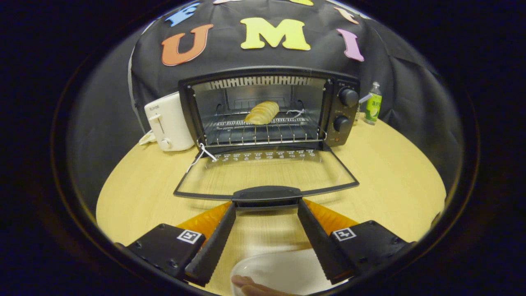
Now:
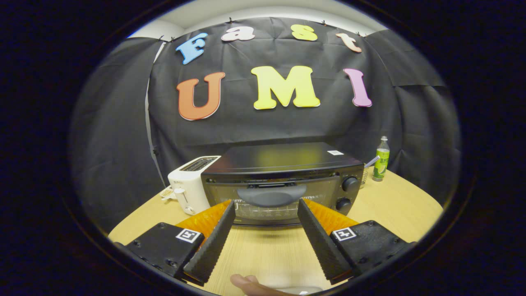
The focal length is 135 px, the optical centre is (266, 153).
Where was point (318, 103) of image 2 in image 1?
[308, 48]
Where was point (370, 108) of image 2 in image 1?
[362, 63]
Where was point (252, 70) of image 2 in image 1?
[242, 21]
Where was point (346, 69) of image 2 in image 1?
[339, 29]
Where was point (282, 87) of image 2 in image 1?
[271, 33]
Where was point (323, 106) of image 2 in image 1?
[313, 51]
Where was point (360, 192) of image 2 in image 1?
[353, 129]
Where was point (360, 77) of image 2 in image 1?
[353, 38]
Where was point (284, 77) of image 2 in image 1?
[274, 26]
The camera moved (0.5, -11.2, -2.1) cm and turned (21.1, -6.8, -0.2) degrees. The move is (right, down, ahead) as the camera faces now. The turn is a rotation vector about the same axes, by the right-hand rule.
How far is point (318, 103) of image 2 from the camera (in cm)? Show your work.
Match in image 1: (308, 48)
Lens distortion: too large to triangulate
Estimated depth: about 63.3 cm
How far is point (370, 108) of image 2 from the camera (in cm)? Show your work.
Match in image 1: (362, 63)
Lens distortion: too large to triangulate
Estimated depth: about 60.8 cm
